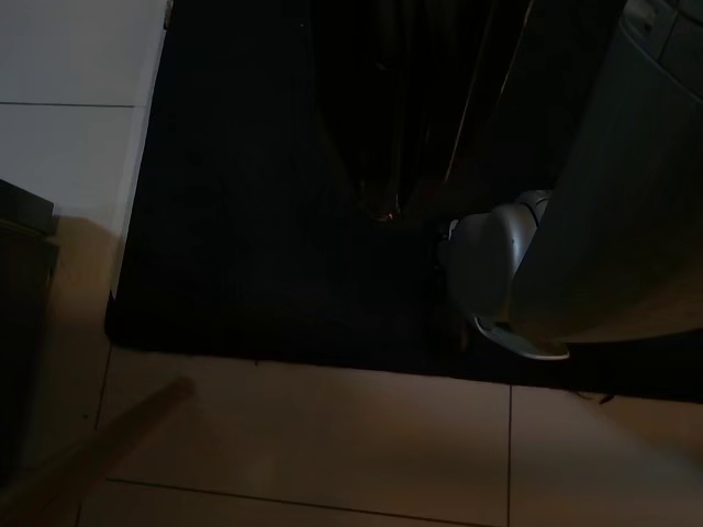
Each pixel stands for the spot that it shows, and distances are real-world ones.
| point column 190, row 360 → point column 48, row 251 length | 24cm |
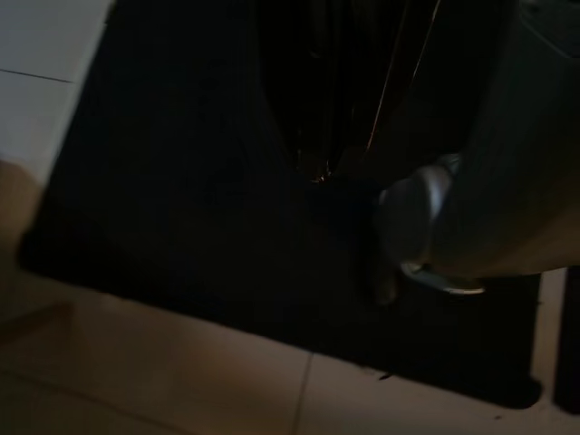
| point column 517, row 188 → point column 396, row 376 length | 50cm |
